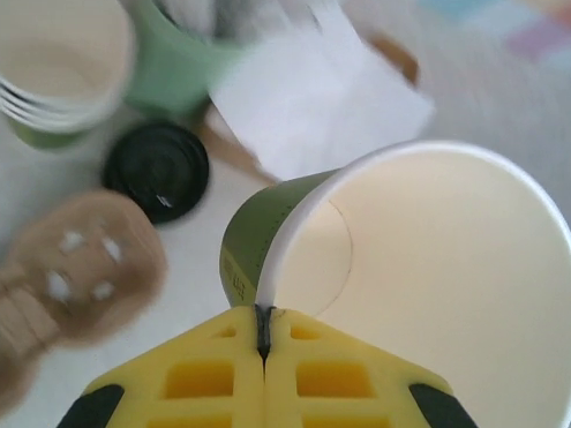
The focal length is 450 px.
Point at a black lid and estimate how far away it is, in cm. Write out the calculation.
Position in the image: (157, 165)
Edge pixels: (119, 138), (199, 197)
Size in pixels = √((199 − 119)² + (197 − 138)²) = 99 px
Physical size ≈ 8.6 cm
Depth = focal length × physical size ÷ size in pixels = 450 × 8.6 ÷ 99 = 39.1 cm
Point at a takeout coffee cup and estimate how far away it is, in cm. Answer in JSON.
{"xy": [428, 249], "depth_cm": 15.6}
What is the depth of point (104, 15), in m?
0.28
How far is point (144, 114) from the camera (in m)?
0.44
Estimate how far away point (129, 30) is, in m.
0.28
